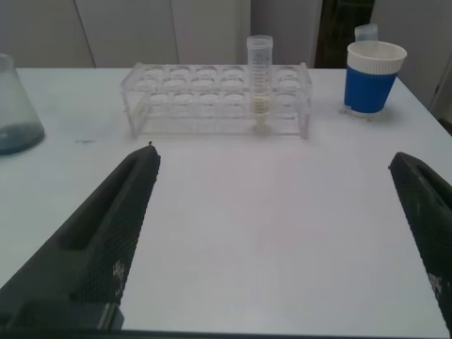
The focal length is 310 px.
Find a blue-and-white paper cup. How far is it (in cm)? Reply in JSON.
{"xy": [371, 92], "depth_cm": 42.8}
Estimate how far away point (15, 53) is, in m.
1.23
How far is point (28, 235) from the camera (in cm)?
29.2
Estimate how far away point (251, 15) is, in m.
1.22
